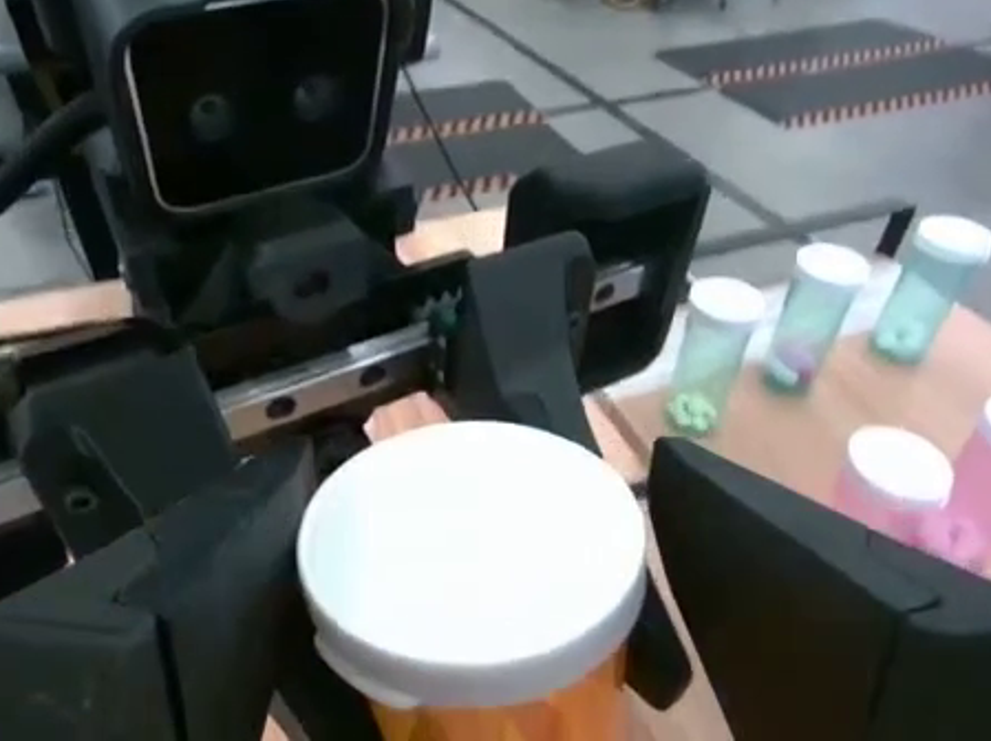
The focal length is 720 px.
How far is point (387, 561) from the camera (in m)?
0.083
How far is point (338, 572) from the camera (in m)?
0.083
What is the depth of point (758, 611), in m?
0.078
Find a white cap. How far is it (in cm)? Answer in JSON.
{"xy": [469, 550], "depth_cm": 8.4}
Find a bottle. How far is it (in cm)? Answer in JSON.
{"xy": [950, 252], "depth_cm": 28.4}
